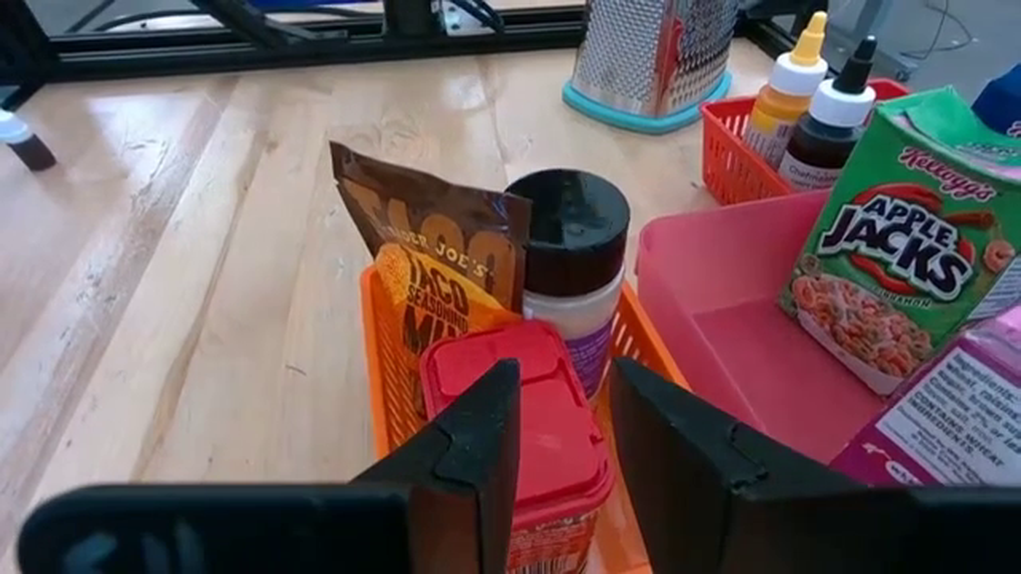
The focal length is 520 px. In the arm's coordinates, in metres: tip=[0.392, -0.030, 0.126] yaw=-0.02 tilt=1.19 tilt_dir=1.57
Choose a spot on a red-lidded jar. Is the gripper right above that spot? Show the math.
Red-lidded jar: pixel (565, 477)
Going straight down, the gripper lands at: (557, 477)
Offset right in the picture ≈ 0.002 m
Offset up in the picture ≈ 0.000 m
Picture right, in the arm's axes = (cos(yaw), sin(yaw)) = (cos(-0.02), sin(-0.02)) = (1.000, -0.020)
Picture up, in the arm's axes = (-sin(yaw), cos(yaw)) = (0.020, 1.000)
Move = offset right × picture right + offset up × picture up = 0.002 × (1.000, -0.020) + 0.000 × (0.020, 1.000) = (0.002, 0.000) m
Goal = tip + move = (0.392, -0.030) + (0.002, 0.000) = (0.394, -0.030) m
Distance to move = √(0.002² + 0.000²) = 0.002 m
Lined up (within 0.02 m)? 0.002 < 0.02, so yes
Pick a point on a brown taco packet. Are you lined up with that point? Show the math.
Brown taco packet: pixel (444, 230)
Going straight down, the gripper lands at: (557, 477)
Offset right in the picture ≈ -0.034 m
Offset up in the picture ≈ 0.069 m
Picture right, in the arm's axes = (cos(yaw), sin(yaw)) = (cos(-0.02), sin(-0.02)) = (1.000, -0.020)
Picture up, in the arm's axes = (-sin(yaw), cos(yaw)) = (0.020, 1.000)
Move = offset right × picture right + offset up × picture up = -0.034 × (1.000, -0.020) + 0.069 × (0.020, 1.000) = (-0.033, 0.070) m
Goal = tip + move = (0.392, -0.030) + (-0.033, 0.070) = (0.359, 0.040) m
Distance to move = √((-0.033)² + 0.070²) = 0.077 m
Lined up (within 0.02 m)? 0.077 ≥ 0.02, so no
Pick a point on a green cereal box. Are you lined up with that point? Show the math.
Green cereal box: pixel (910, 268)
Going straight down, the gripper lands at: (557, 477)
Offset right in the picture ≈ 0.153 m
Offset up in the picture ≈ 0.097 m
Picture right, in the arm's axes = (cos(yaw), sin(yaw)) = (cos(-0.02), sin(-0.02)) = (1.000, -0.020)
Picture up, in the arm's axes = (-sin(yaw), cos(yaw)) = (0.020, 1.000)
Move = offset right × picture right + offset up × picture up = 0.153 × (1.000, -0.020) + 0.097 × (0.020, 1.000) = (0.155, 0.094) m
Goal = tip + move = (0.392, -0.030) + (0.155, 0.094) = (0.547, 0.064) m
Distance to move = √(0.155² + 0.094²) = 0.181 m
Lined up (within 0.02 m)? 0.181 ≥ 0.02, so no
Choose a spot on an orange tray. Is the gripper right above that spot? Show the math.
Orange tray: pixel (626, 340)
Going straight down, the gripper lands at: (557, 477)
Offset right in the picture ≈ 0.035 m
Offset up in the picture ≈ 0.084 m
Picture right, in the arm's axes = (cos(yaw), sin(yaw)) = (cos(-0.02), sin(-0.02)) = (1.000, -0.020)
Picture up, in the arm's axes = (-sin(yaw), cos(yaw)) = (0.020, 1.000)
Move = offset right × picture right + offset up × picture up = 0.035 × (1.000, -0.020) + 0.084 × (0.020, 1.000) = (0.037, 0.083) m
Goal = tip + move = (0.392, -0.030) + (0.037, 0.083) = (0.429, 0.053) m
Distance to move = √(0.037² + 0.083²) = 0.091 m
Lined up (within 0.02 m)? 0.091 ≥ 0.02, so no
